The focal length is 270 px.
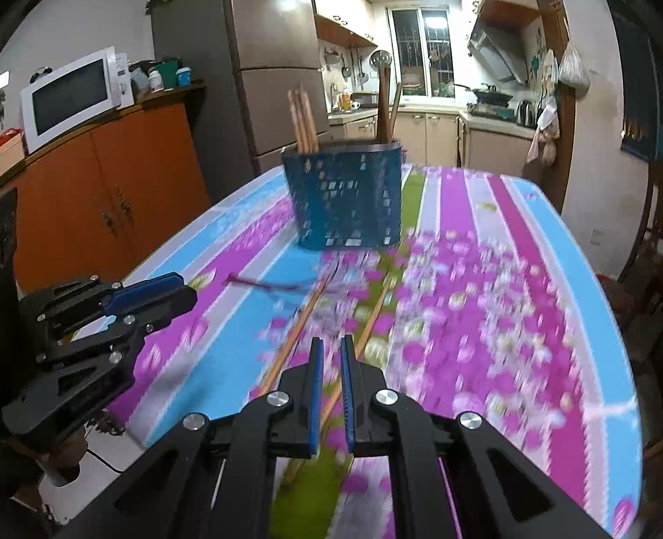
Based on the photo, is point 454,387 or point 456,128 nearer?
point 454,387

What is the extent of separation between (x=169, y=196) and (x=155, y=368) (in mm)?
852

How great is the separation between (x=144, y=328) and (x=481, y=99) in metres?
2.49

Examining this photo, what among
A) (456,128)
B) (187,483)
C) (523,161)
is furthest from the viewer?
(456,128)

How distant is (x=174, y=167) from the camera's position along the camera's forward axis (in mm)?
860

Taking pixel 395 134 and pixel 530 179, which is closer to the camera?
pixel 530 179

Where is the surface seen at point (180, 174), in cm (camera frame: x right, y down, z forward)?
(-58.9, -37.5, 89.2)

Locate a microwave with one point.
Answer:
(73, 98)

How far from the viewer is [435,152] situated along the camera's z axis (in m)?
2.78

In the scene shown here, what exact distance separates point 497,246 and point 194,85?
112.6cm

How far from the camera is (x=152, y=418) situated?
0.625 ft

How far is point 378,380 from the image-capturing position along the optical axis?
90mm

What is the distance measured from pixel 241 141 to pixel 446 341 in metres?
1.00

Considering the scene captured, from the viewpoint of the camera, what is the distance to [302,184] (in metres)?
0.33

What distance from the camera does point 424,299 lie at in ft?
0.92

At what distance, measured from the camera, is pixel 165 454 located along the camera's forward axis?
0.05 meters

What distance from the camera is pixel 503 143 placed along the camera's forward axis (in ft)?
4.11

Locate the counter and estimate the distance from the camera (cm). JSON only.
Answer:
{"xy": [529, 272], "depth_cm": 28.8}

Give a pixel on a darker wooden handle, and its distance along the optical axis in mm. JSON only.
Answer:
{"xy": [384, 109], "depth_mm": 293}

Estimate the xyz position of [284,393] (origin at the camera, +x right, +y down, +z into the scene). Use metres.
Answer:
(-0.015, 0.040, 0.080)
